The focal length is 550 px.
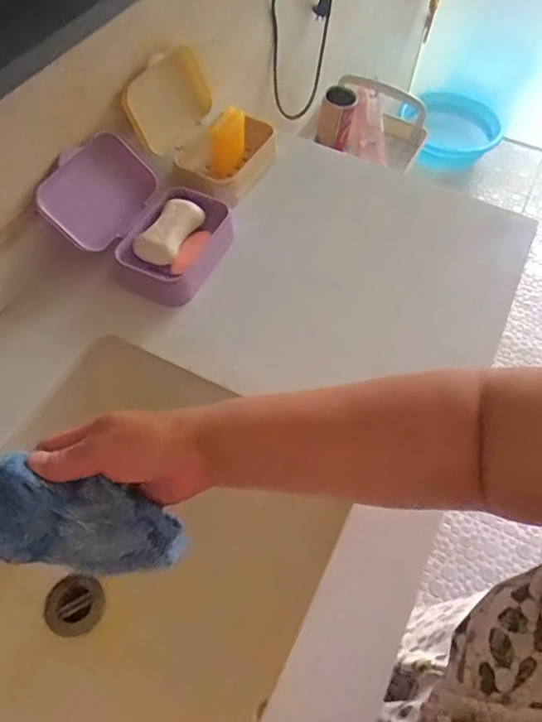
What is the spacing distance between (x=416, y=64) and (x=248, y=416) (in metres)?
2.110

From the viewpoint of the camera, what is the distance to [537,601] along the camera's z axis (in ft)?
0.783

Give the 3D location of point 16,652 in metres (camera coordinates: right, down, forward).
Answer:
(-0.237, 0.271, 0.510)

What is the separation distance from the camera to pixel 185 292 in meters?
0.564

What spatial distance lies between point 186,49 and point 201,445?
519mm

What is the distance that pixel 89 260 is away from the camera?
0.553m

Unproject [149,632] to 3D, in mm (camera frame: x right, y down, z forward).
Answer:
(-118, 263, 531)

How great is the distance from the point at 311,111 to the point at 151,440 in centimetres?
86.2

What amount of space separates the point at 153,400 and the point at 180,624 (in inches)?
8.72

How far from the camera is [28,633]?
51.9 cm

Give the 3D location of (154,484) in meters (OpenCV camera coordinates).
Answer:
(-0.076, 0.081, 0.357)

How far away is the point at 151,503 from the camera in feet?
1.198

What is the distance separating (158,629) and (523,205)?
6.557 feet

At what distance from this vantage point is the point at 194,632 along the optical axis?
1.748ft

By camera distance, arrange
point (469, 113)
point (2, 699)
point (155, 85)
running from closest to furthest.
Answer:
point (2, 699) → point (155, 85) → point (469, 113)

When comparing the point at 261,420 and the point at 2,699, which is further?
the point at 2,699

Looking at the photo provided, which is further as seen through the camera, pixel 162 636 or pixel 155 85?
pixel 155 85

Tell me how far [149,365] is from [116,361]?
3.3 cm

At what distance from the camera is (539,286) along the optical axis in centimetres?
169.3

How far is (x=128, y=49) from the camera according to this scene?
580 mm

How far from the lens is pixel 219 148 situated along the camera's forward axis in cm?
62.9

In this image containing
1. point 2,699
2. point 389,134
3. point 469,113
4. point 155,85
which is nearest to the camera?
point 2,699

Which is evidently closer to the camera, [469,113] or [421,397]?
[421,397]
